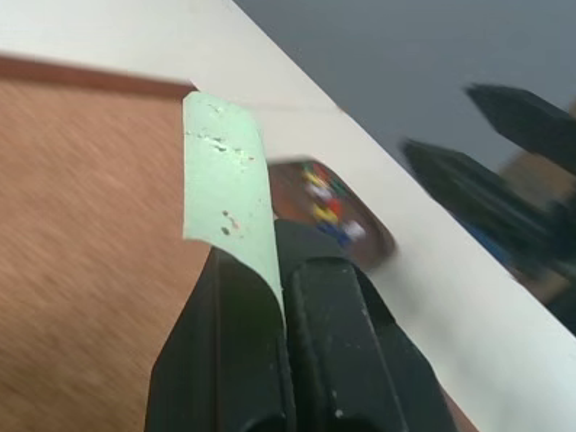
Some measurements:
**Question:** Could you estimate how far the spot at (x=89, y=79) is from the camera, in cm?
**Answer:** Estimated at 28.4 cm.

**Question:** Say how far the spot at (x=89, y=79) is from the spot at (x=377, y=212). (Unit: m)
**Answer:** The distance is about 0.244 m.

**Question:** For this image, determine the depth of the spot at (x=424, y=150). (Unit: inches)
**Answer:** Its depth is about 11.3 in.

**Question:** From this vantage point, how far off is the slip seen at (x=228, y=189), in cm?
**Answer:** The depth is 7.8 cm.

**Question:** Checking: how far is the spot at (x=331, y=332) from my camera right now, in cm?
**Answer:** I'd estimate 6.5 cm.

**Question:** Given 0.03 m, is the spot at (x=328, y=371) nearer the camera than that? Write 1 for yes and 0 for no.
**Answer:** 0

